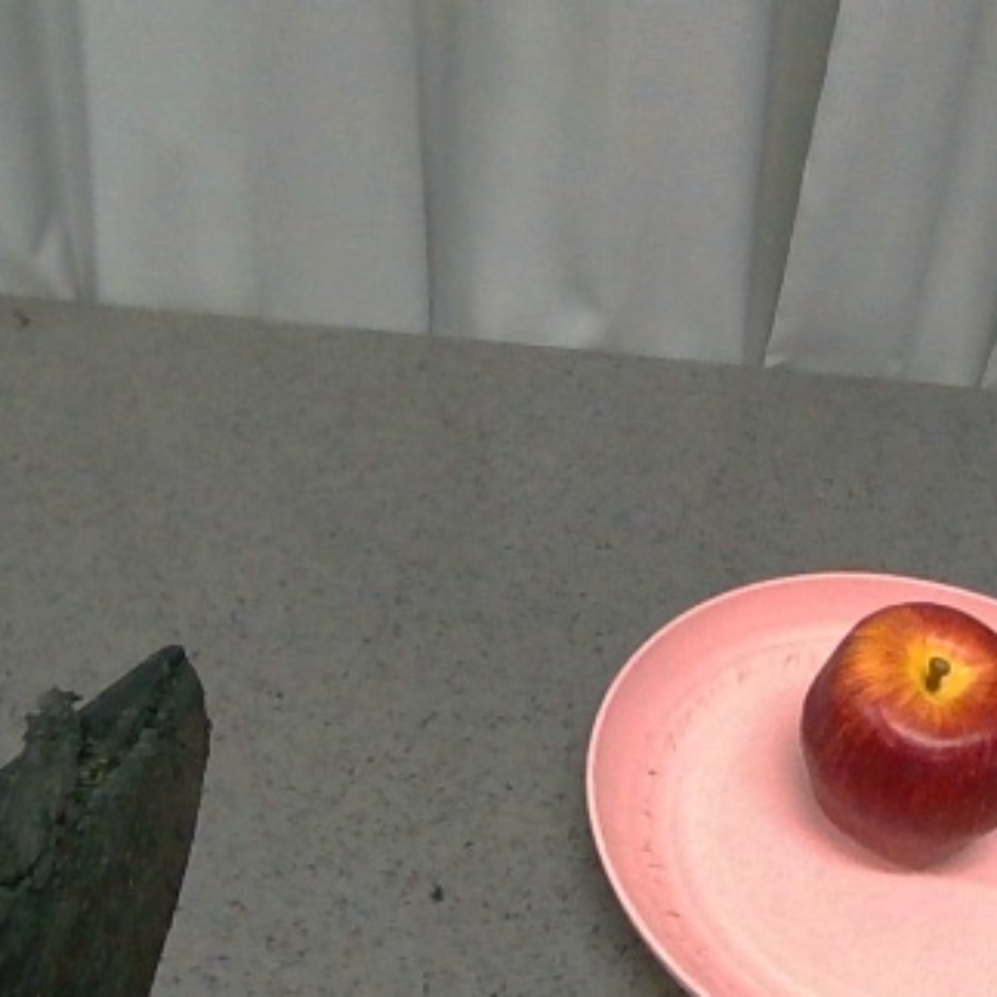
<question>Assuming x increases rightward, does the apple have a smaller x-coordinate than the image's centre pixel?</question>
<answer>No</answer>
<question>Which vertical line of a 3x3 composition grid lies farther from the apple: right or left?</question>
<answer>Left</answer>
